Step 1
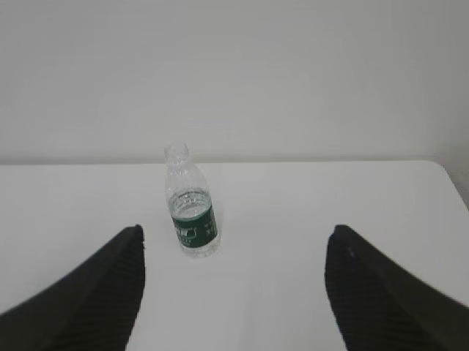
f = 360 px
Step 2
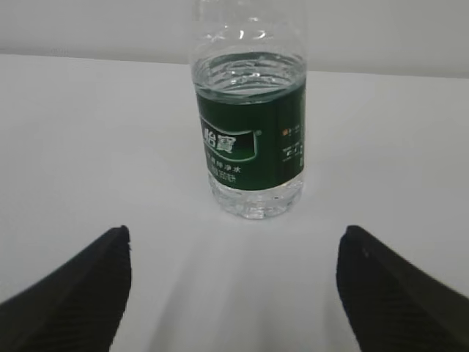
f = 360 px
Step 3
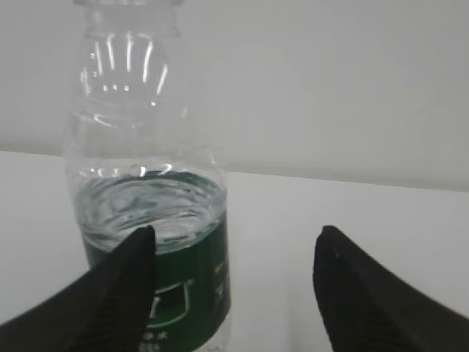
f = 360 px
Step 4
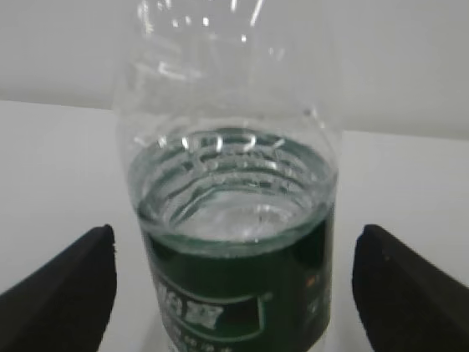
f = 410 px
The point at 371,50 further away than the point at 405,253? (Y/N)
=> Y
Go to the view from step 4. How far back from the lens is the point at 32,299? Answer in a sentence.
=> The point at 32,299 appears at a camera distance of 3.2 inches.
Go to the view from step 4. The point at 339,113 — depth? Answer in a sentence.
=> The camera is separated from the point at 339,113 by 12.8 inches.
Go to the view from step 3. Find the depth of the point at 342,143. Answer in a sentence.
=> From the look of it, the point at 342,143 is 13.8 inches from the camera.
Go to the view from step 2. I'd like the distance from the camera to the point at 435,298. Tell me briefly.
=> The point at 435,298 is at a depth of 3.0 inches.
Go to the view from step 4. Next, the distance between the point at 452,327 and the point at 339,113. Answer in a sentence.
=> The 3D distance between the point at 452,327 and the point at 339,113 comes to 10.5 inches.
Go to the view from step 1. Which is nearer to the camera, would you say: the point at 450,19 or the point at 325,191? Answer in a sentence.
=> Between the point at 450,19 and the point at 325,191, the lens is nearest to the point at 450,19.
